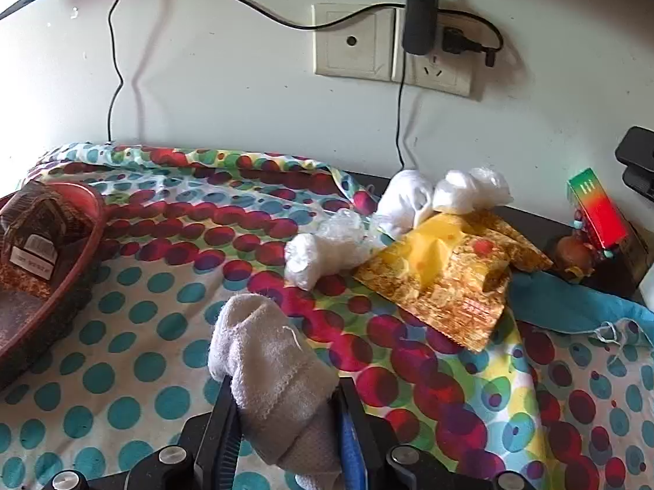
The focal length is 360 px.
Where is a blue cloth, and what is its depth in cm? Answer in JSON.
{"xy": [581, 302], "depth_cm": 24.8}
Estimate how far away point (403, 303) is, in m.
0.26
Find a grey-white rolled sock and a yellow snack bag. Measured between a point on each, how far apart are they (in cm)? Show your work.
Grey-white rolled sock: at (271, 376), depth ~ 10.4 cm
Yellow snack bag: at (457, 268), depth ~ 23.2 cm
Difference across the image ~ 13.2 cm
Depth difference = 23.2 - 10.4 = 12.8 cm
Straight-line distance = sqrt(difference across the image**2 + depth difference**2) = sqrt(13.2**2 + 12.8**2) = 18.4 cm
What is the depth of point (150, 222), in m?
0.36
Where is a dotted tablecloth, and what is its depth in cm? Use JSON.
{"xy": [149, 366], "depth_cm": 23.6}
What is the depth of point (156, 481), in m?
0.07
